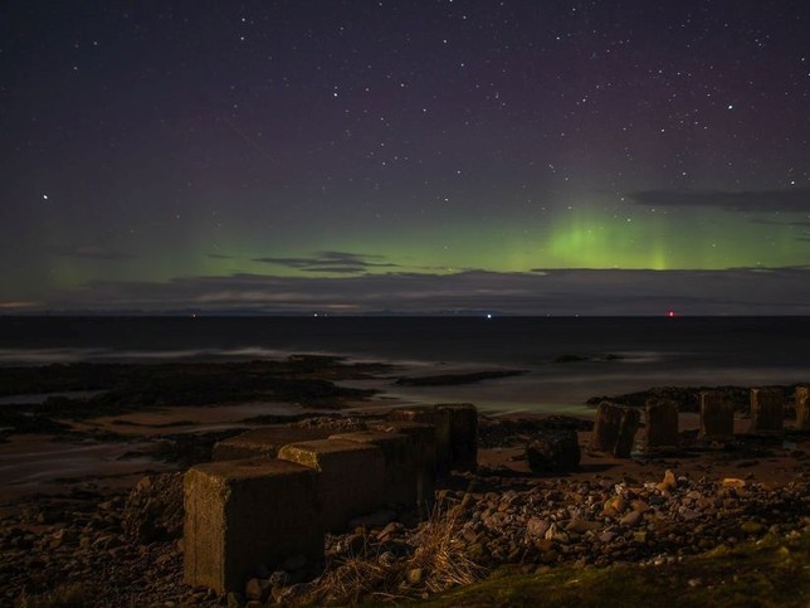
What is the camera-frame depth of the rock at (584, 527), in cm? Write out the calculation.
Edge pixels: (565, 526), (602, 527)
True size parallel to the image plane ≈ 36.2 cm
Size in pixels = sqrt((602 - 565)^2 + (527 - 526)^2) = 37 px
Focal length ≈ 770 px
Distance from the camera = focal length * true size / size in pixels = 770 * 36.2 / 37 = 753.4 cm
